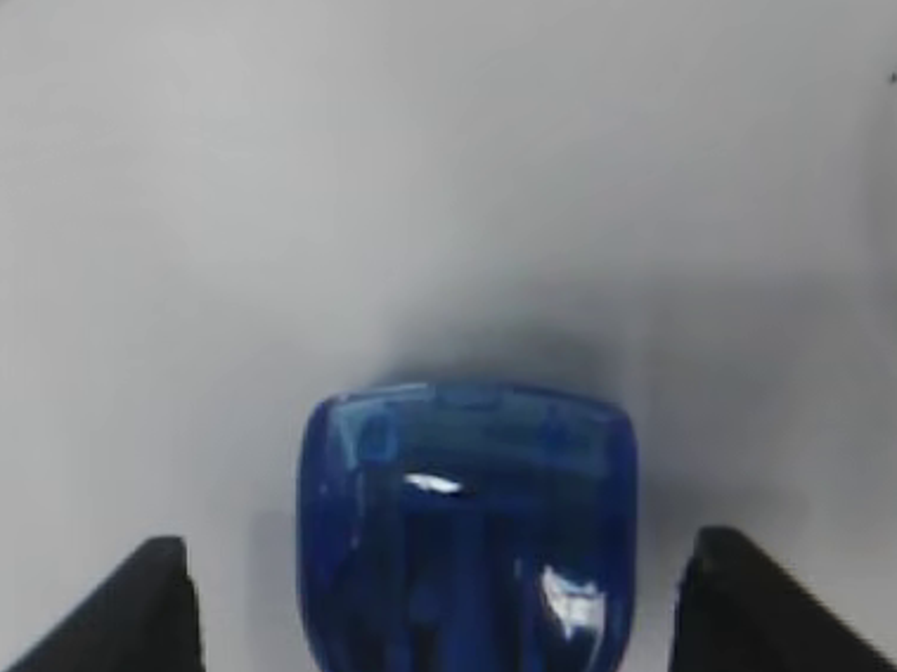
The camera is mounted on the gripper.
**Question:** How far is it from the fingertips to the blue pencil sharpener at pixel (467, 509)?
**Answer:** 7 millimetres

